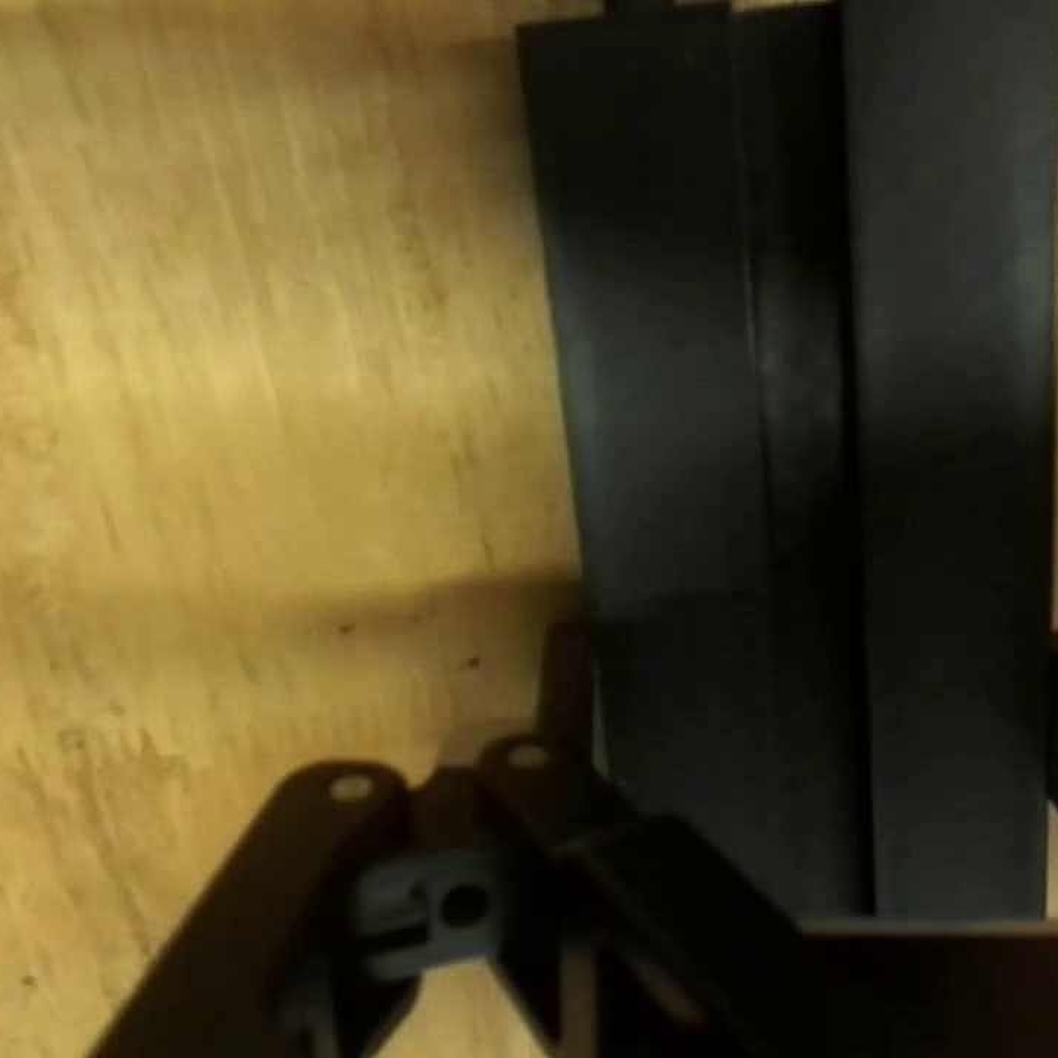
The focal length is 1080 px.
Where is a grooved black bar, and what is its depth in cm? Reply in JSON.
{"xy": [949, 60], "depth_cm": 12.7}
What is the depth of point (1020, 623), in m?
0.150
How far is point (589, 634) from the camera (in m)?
0.154
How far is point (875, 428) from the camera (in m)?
0.141
